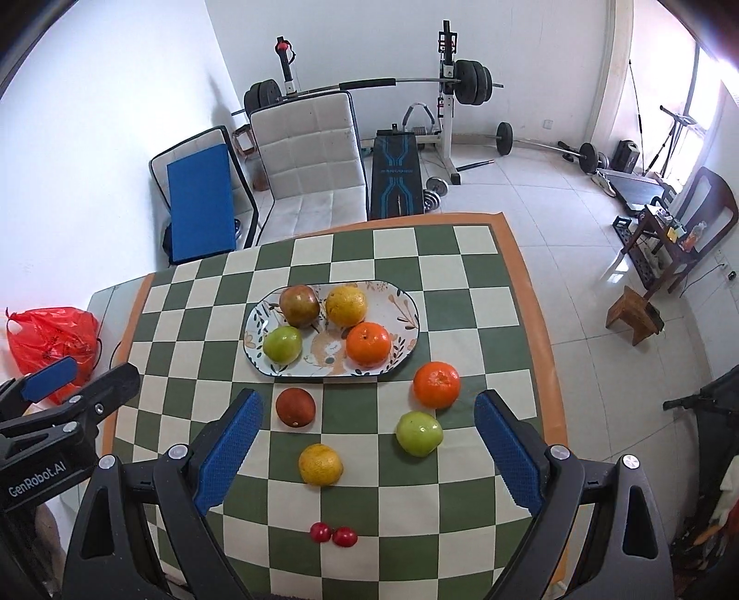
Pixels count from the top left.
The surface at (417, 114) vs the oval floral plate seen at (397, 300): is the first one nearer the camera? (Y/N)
N.
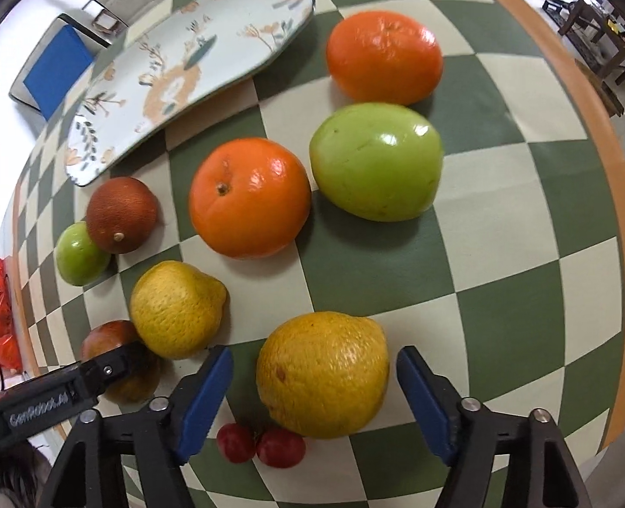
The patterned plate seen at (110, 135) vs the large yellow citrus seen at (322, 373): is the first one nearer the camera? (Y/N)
N.
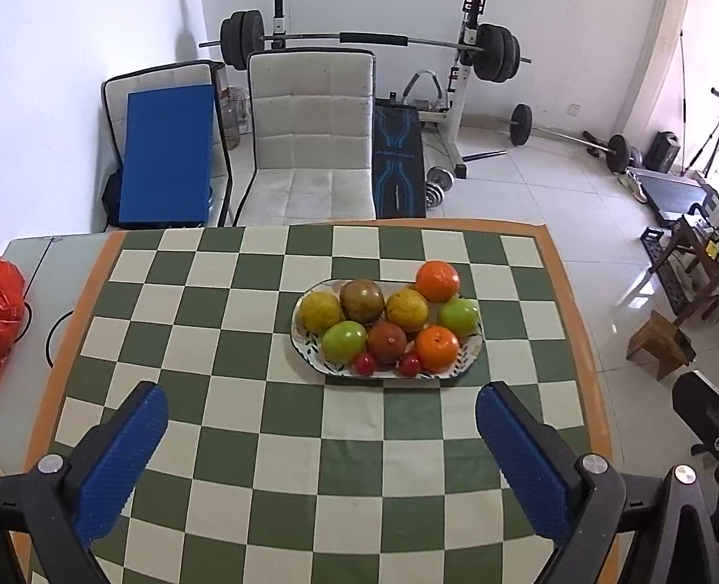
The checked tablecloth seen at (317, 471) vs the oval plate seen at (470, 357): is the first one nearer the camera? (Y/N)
Y.
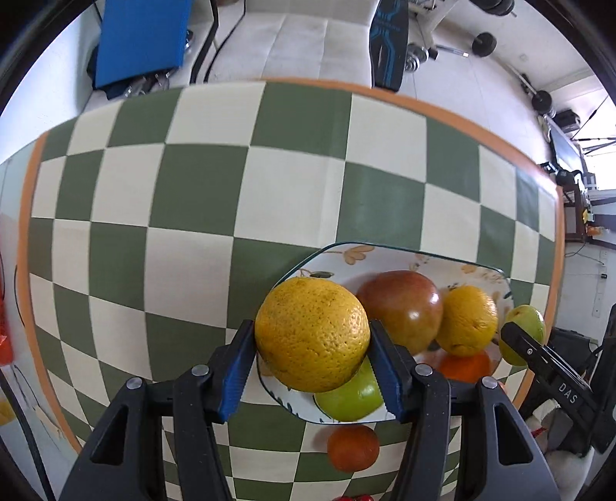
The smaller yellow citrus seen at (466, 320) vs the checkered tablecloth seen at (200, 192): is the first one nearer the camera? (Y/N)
Y.
